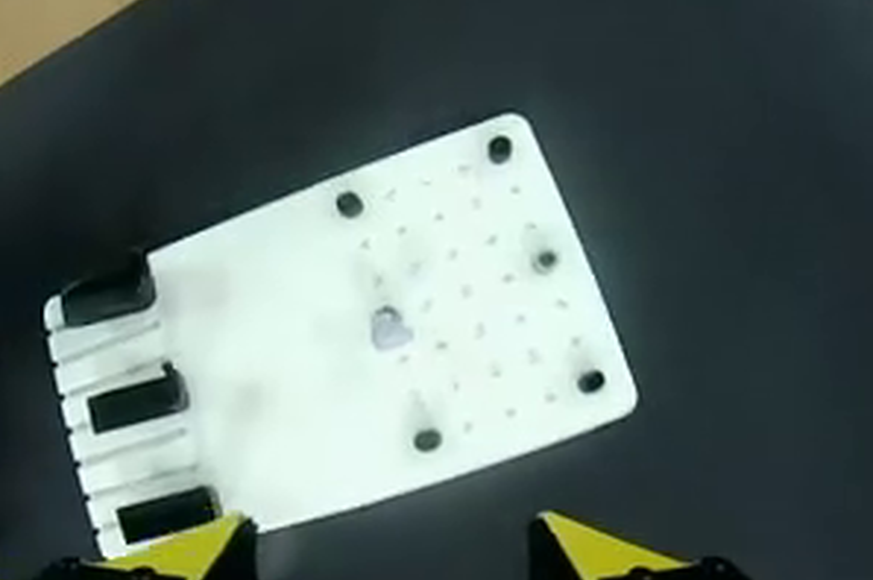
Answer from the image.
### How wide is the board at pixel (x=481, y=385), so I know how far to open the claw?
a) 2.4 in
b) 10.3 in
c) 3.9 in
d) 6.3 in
d) 6.3 in

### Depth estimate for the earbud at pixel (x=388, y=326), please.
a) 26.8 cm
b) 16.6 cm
a) 26.8 cm

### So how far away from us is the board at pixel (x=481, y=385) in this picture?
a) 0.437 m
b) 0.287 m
b) 0.287 m

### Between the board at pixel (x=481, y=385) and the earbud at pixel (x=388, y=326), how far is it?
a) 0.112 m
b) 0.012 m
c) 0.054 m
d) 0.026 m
c) 0.054 m

